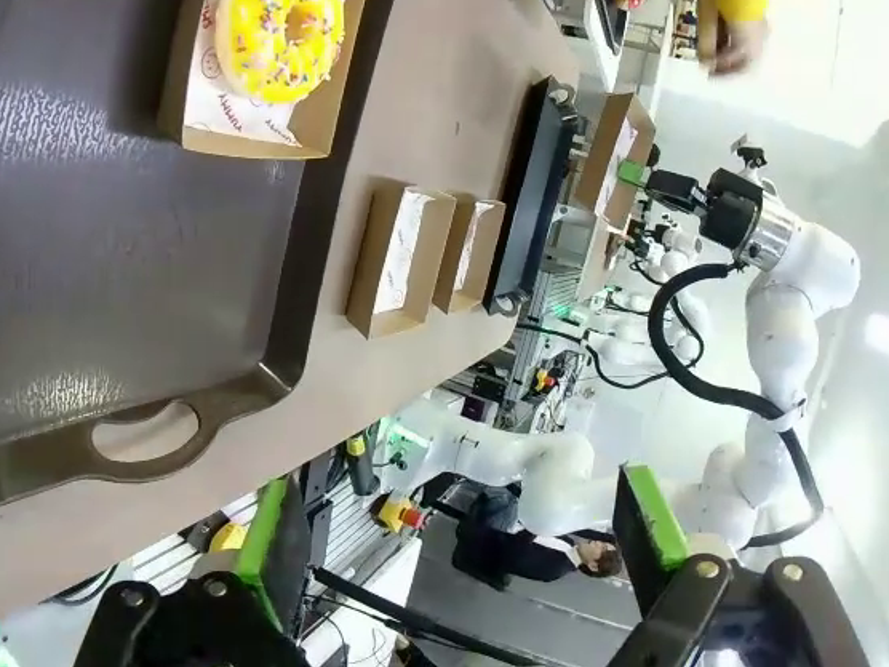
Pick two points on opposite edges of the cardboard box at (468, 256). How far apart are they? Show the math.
Physical size ≈ 14.5 cm
Opposite edges: (455, 311), (481, 202)
Size in the image = √((481 - 455)² + (311 - 202)²) = 112 px
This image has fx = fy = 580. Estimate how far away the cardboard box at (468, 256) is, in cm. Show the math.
Distance from the camera = focal length × physical size / size in the image = 580 × 14.5 / 112 = 75.1 cm
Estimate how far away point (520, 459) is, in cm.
107.8
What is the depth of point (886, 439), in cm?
243.0
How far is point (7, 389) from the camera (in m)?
0.21
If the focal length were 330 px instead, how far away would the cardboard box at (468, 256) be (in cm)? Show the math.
Distance from the camera = focal length × physical size / size in the image = 330 × 14.5 / 112 = 42.7 cm
